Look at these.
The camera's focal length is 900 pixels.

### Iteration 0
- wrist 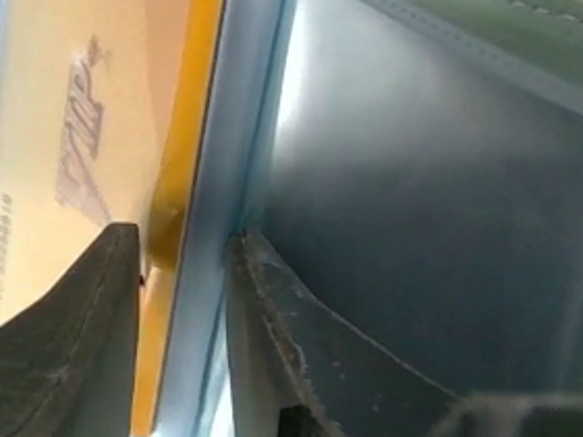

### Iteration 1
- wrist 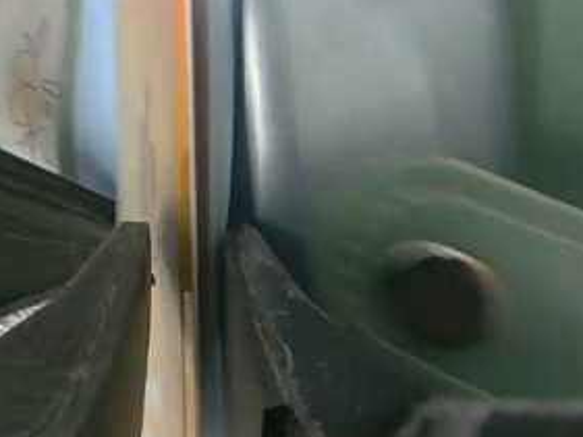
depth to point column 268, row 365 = 9.0 cm
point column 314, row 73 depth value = 13.1 cm
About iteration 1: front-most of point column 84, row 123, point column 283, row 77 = point column 283, row 77
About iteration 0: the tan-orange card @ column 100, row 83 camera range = 15.5 cm
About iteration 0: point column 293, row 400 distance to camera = 7.9 cm
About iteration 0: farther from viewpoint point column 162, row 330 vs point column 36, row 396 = point column 162, row 330
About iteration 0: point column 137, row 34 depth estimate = 14.8 cm
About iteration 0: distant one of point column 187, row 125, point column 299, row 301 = point column 187, row 125
